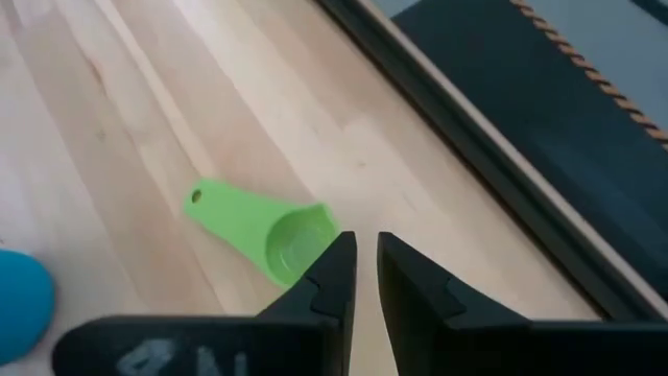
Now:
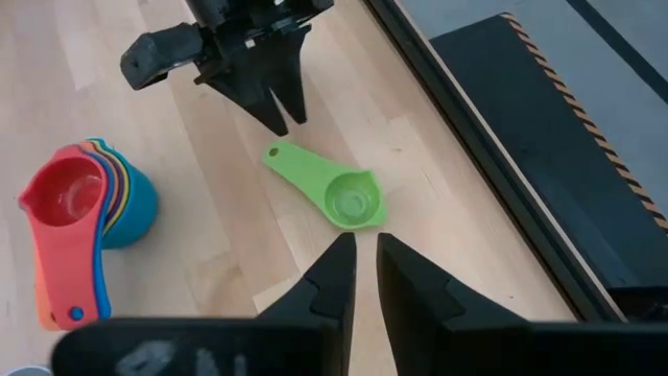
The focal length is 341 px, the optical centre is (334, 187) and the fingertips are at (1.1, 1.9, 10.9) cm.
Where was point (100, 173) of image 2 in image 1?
out of view
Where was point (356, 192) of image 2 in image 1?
[306, 235]
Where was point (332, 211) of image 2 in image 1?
[278, 268]
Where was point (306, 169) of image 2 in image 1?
[239, 215]
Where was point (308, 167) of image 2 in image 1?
[242, 211]
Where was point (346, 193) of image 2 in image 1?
[293, 239]
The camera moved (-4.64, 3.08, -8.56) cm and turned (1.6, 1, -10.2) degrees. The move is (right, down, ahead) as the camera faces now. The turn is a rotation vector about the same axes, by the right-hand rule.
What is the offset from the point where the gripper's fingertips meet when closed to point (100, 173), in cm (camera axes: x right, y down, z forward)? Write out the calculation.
Match in image 1: out of view, so can't triangulate
Depth by eye: about 27.7 cm
Right of the camera: about -19.2 cm
Down from the camera: about -1.2 cm
Offset = (right, down, depth) - fingertips = (-19.2, -1.2, 27.7) - (1.1, 1.9, 10.9) = (-20.3, -3.1, 16.8) cm
Between the fingers? no
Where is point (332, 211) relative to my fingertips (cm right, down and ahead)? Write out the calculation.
Match in image 1: (278, 268)
Lens distortion: small
With the camera's turn undone = (278, 268) rotated by (-1.6, -1, 10.2) degrees = (257, 266)
Parallax in x = 257 - 332 = -75 px
Pixels from centre = 257 - 334 = -77 px
Depth = (focal length * move right - pixels from centre * move ahead) / parallax = (341 * (-4.64) - (-77) * (-8.56)) / (-75) = (-1582.24 - 659.12) / (-75) = -2241.36 / (-75) = 29.9 cm
Right of the camera = (x - centre x) * depth / focal length = (332 - 334) * 29.9 / 341 = -0.2 cm
Down from the camera = (y - centre y) * depth / focal length = (211 - 187) * 29.9 / 341 = 2.1 cm
Offset = (right, down, depth) - fingertips = (-0.2, 2.1, 29.9) - (1.1, 1.9, 10.9) = (-1.3, 0.2, 19.0) cm
Between the fingers? no
